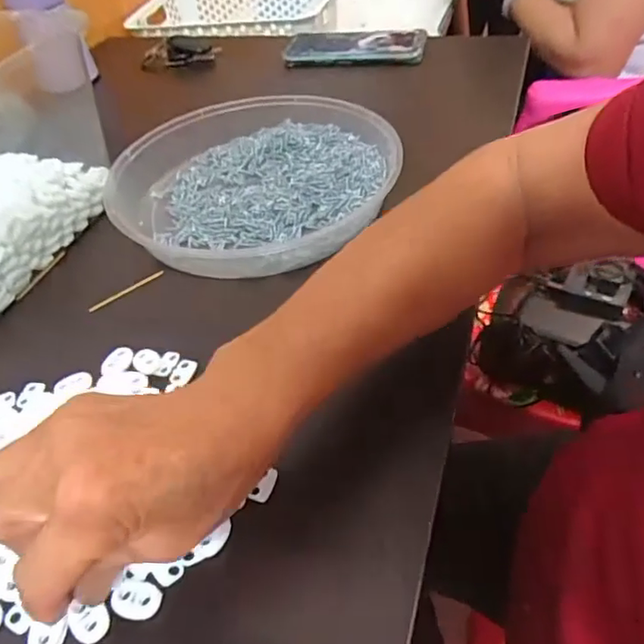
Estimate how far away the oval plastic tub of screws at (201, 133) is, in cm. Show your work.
Edge pixels: (104, 210), (403, 165)
True size ≈ 25.1 cm
Size in pixels = √((403 - 104)² + (210 - 165)²) = 302 px
Focal length ≈ 560 px
Distance from the camera = focal length × true size / size in pixels = 560 × 25.1 / 302 = 46.5 cm
